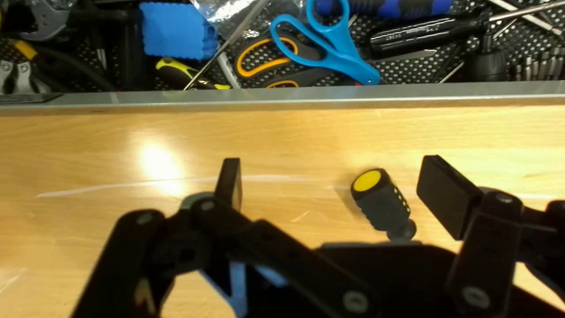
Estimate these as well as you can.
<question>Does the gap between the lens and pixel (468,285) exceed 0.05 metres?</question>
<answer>Yes</answer>
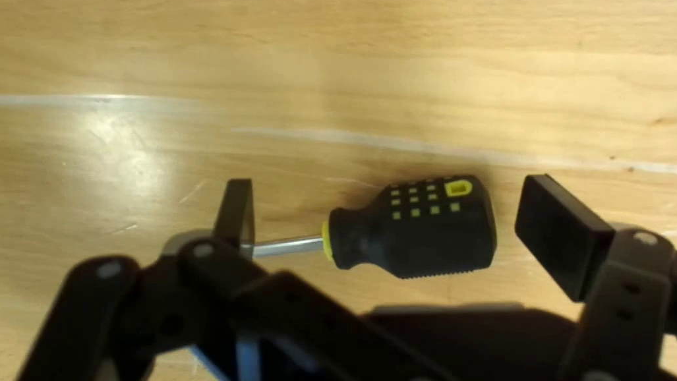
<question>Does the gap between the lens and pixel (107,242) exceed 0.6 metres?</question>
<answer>No</answer>
